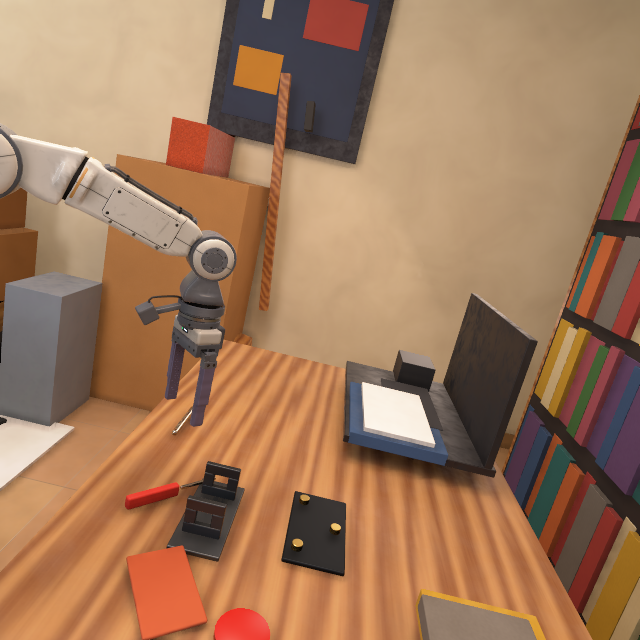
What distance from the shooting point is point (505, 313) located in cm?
288.3

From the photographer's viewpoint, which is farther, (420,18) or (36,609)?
(420,18)

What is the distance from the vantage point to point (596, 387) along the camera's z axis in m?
1.89

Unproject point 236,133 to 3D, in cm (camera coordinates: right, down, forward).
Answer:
(-46.1, -103.0, 269.7)

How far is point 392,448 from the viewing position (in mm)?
1062

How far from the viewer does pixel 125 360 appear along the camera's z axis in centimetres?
246.2

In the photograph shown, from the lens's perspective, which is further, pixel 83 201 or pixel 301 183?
pixel 301 183

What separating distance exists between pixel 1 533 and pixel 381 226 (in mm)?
2220

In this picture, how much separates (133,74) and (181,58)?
286 mm

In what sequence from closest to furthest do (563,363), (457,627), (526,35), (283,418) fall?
(457,627) < (283,418) < (563,363) < (526,35)

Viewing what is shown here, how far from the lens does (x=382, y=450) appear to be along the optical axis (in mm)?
1065

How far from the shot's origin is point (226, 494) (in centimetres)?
84.7

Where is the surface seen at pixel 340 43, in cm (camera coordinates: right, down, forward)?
(10.7, -144.2, 254.9)

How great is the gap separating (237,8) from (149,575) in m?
2.73

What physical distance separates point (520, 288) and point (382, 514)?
88.78 inches

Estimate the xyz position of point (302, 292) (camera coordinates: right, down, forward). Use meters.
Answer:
(-0.105, -0.165, 2.931)

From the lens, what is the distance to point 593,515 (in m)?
1.72

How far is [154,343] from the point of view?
242.9 centimetres

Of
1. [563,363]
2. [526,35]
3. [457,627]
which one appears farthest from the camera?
[526,35]

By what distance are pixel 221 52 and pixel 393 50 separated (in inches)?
35.97

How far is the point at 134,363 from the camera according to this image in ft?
8.08

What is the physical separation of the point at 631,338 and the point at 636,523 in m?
0.64
